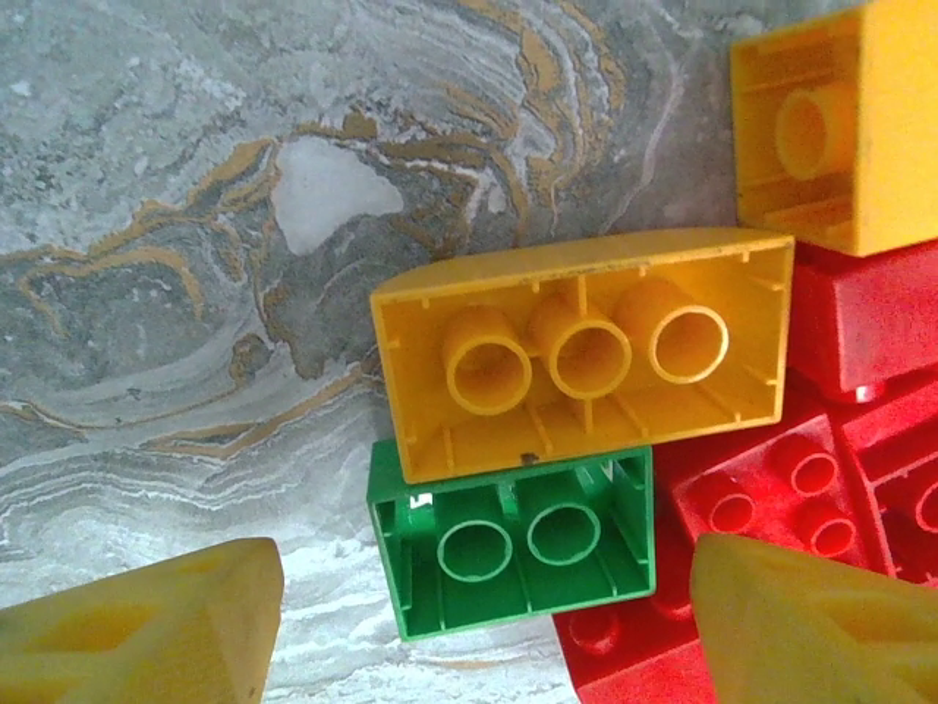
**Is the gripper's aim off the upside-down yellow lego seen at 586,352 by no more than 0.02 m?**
no

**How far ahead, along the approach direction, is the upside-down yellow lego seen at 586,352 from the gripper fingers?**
approx. 0.017 m

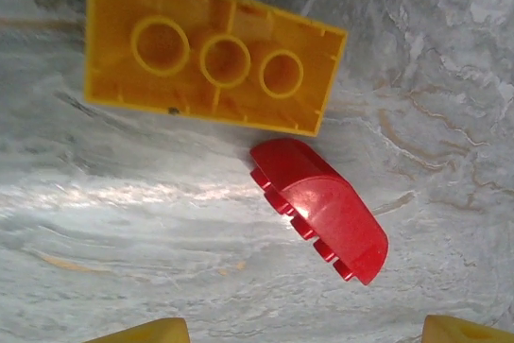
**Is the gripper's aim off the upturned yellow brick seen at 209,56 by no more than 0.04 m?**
no

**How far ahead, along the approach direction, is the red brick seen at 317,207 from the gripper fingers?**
approx. 0.039 m

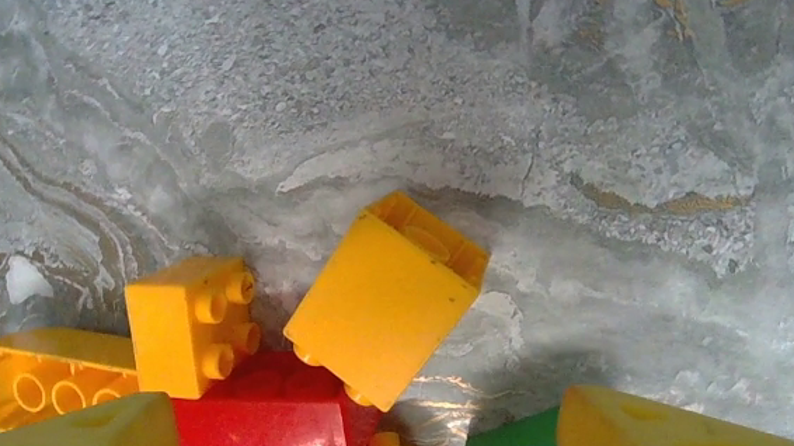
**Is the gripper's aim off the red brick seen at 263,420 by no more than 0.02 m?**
no

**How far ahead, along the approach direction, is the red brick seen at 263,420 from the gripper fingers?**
approx. 0.034 m

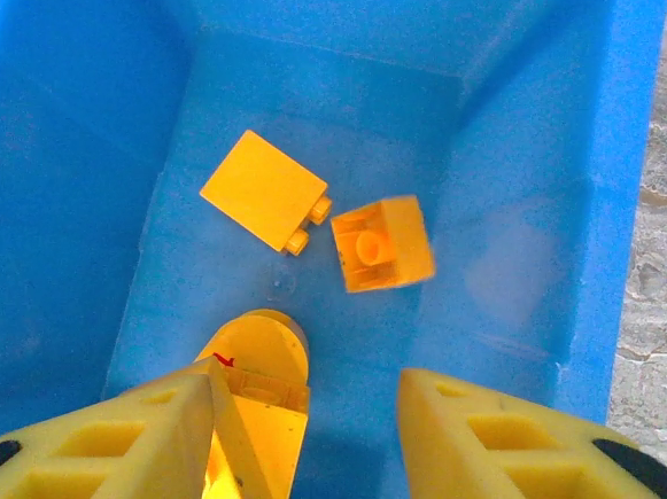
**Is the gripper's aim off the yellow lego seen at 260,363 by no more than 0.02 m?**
no

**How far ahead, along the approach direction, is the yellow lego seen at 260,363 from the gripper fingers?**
approx. 0.053 m

